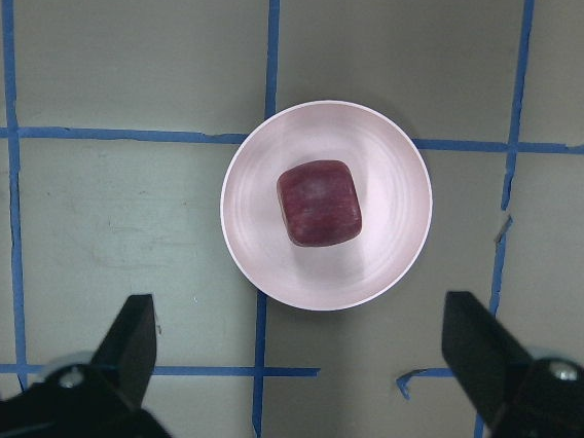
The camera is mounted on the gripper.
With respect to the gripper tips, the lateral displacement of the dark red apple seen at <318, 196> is 2.7cm to the right.
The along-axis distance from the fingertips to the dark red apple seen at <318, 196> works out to 22.6cm.
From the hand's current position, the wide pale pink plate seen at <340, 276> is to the right.
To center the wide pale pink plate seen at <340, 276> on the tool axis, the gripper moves 5.7cm to the right and 10.8cm down.
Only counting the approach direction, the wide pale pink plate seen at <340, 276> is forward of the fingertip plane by 29.5cm.
